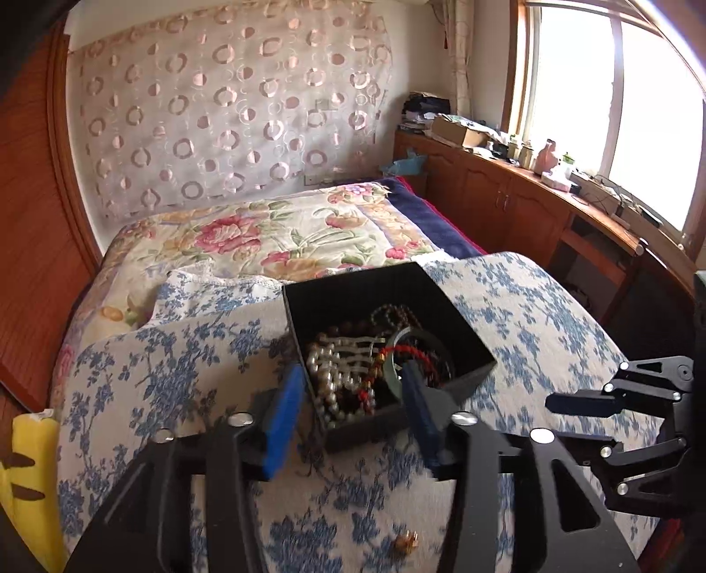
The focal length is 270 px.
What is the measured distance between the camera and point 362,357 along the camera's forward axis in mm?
216

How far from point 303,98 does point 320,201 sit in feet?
3.31

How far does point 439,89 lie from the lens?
5.408ft

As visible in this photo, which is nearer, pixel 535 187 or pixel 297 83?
pixel 535 187

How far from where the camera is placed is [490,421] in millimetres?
192

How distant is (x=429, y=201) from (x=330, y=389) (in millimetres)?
1881

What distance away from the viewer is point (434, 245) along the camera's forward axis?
3.109 ft

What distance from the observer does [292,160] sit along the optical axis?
5.792 ft

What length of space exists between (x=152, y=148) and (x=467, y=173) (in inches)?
81.00

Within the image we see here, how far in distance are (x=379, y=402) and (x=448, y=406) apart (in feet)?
0.41

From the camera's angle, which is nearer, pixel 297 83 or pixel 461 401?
pixel 461 401

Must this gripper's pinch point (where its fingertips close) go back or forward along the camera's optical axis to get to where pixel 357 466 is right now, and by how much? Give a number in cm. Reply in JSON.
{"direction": "forward", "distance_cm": 3.7}

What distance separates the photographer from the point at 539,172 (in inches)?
44.68

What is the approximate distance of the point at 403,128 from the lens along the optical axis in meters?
1.84

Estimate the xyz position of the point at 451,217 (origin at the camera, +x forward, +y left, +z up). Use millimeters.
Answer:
(1670, -656, 547)

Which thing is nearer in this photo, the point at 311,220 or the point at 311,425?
the point at 311,425

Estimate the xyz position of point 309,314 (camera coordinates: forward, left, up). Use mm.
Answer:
(236, 38, -12)

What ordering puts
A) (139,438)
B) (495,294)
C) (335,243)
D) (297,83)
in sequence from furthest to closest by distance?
(297,83) > (335,243) > (495,294) > (139,438)

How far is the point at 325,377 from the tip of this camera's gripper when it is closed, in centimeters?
7.0

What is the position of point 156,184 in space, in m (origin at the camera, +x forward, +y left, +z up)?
(1.409, 1.369, 0.806)

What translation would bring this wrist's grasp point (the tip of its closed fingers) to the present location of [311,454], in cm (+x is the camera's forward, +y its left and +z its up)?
(4.3, 3.0, -7.7)

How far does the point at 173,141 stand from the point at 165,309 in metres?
1.47

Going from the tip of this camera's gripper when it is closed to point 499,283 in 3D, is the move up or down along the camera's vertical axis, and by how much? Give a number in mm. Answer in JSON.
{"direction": "up", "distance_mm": 58}

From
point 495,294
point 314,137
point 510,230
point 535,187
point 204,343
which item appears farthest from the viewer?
point 314,137

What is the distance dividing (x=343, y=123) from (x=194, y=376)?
79.30 inches

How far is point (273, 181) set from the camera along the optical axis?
5.949 feet

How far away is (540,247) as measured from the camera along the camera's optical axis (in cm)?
111.6
